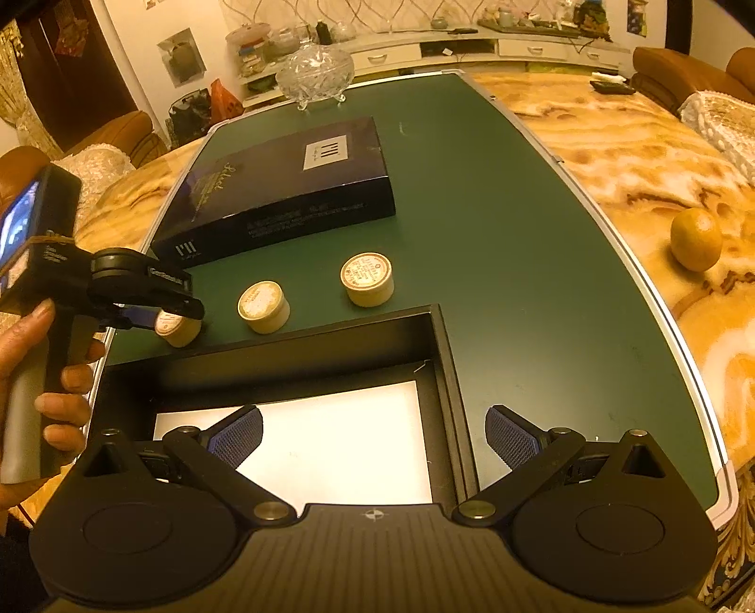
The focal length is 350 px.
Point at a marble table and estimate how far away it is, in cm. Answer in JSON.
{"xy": [637, 156], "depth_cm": 39.5}
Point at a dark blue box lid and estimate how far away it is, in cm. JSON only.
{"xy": [283, 189], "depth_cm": 33.9}
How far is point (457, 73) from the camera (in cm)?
62.4
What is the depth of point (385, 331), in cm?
22.0
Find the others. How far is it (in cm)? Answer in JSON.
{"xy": [263, 307], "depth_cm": 28.7}
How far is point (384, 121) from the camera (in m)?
0.506
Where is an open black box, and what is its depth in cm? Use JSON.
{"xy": [439, 359], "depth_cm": 19.9}
